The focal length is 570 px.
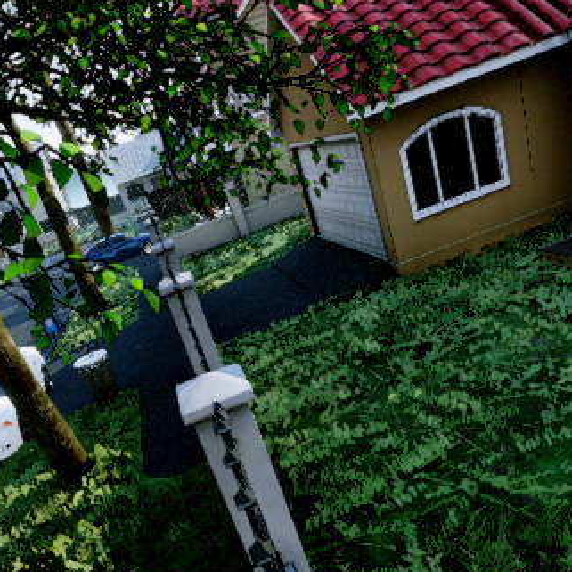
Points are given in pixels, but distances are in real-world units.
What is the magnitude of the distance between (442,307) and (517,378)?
2856 mm

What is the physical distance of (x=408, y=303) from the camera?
10112mm

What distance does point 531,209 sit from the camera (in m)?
12.1

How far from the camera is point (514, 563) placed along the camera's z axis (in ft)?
13.4

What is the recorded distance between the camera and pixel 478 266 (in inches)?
435

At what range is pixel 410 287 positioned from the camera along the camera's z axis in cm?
1056

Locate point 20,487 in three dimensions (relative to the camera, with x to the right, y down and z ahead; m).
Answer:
(-4.21, 3.19, 8.32)

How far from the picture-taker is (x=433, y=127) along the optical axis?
446 inches

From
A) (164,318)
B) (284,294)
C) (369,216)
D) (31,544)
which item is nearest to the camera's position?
(31,544)

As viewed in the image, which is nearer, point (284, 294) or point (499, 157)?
point (499, 157)

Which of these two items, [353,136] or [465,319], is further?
[353,136]

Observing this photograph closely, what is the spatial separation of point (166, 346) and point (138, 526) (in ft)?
22.6

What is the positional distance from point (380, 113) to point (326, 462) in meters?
6.73

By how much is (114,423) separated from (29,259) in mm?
8068

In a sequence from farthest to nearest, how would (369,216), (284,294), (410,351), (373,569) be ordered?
(284,294)
(369,216)
(410,351)
(373,569)

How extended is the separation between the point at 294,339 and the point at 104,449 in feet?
12.5

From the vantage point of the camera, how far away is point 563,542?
14.1 feet

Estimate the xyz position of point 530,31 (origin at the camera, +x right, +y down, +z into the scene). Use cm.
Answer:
(414, -425, 1112)

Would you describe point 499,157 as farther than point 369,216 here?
No

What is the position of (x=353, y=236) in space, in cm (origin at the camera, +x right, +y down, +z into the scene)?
(154, -106, 1400)

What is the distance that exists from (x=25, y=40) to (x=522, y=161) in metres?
9.62

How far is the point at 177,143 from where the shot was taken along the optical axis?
6182 mm

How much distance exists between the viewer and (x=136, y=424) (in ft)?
30.6
